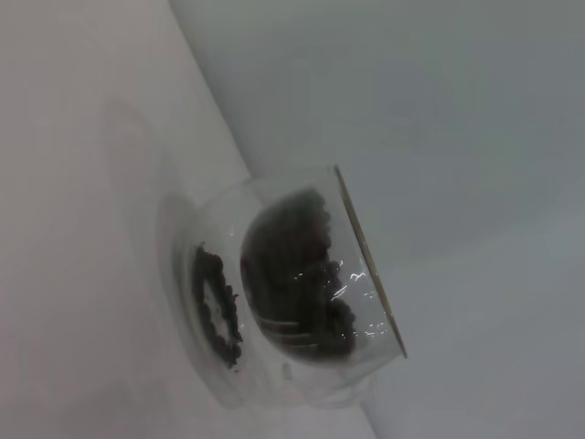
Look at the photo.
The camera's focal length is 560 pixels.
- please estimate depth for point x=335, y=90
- 48 centimeters.
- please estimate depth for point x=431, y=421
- 74 centimeters.
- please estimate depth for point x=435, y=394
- 72 centimeters.
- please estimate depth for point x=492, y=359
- 69 centimeters.
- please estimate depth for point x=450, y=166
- 54 centimeters.
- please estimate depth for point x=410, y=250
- 59 centimeters.
